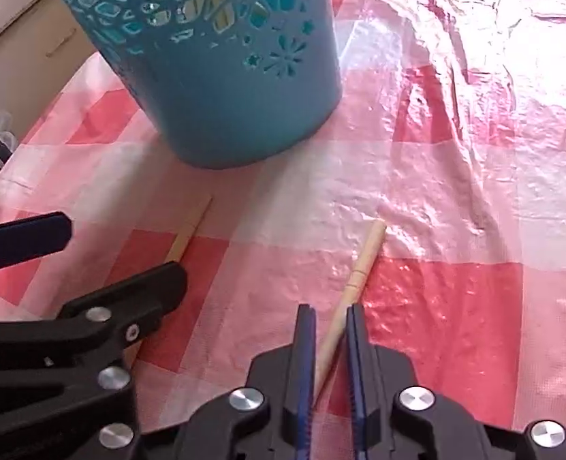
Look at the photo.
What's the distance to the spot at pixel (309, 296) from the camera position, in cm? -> Roughly 14.2 cm.
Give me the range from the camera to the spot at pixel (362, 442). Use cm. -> Roughly 7.2 cm.
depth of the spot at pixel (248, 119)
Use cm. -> Roughly 17.0 cm.
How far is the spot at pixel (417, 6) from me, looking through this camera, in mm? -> Roughly 233 mm.
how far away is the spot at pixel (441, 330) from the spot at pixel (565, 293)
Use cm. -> Roughly 4.3 cm.
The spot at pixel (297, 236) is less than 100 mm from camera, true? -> No.
